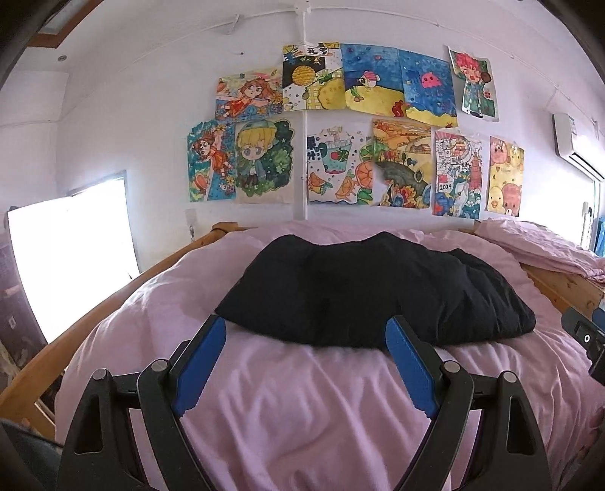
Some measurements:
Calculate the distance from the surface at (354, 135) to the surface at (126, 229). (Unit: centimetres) 133.6 centimetres.
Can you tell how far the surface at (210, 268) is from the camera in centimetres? 46.3 centimetres.
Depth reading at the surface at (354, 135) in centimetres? 81.6 centimetres.
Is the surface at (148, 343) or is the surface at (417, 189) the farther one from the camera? The surface at (417, 189).
